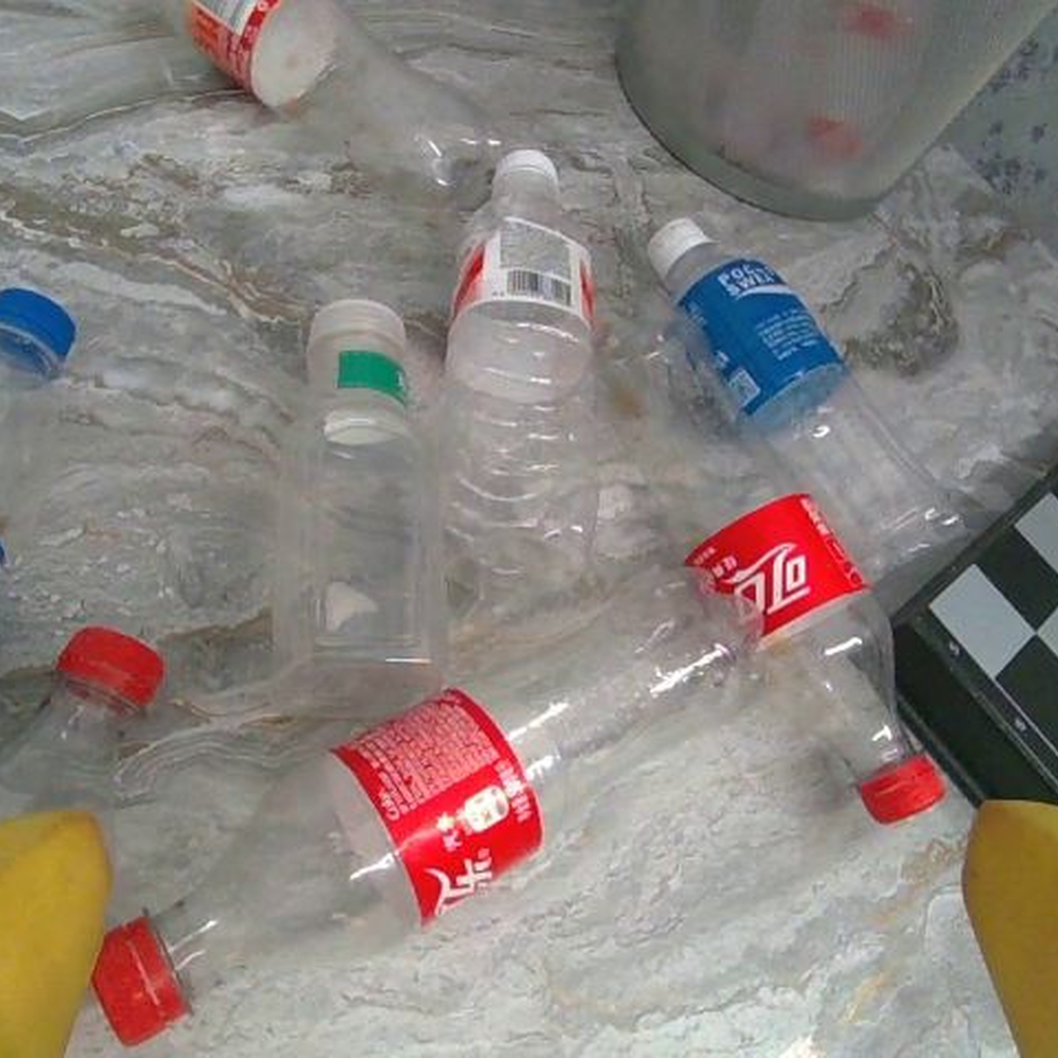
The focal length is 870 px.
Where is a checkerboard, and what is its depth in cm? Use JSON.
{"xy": [1054, 660], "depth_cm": 37.9}
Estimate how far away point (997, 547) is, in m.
0.402
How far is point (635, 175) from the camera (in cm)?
51.9
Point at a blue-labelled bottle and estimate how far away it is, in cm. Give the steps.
Pixel: (785, 375)
Endpoints: (752, 424), (841, 358)
Size in the image = √((841 - 752)² + (424 - 358)²) = 111 px
True size ≈ 5.3 cm
Depth = focal length · true size / size in the image = 870 · 5.3 / 111 = 41.5 cm
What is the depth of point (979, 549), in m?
0.402
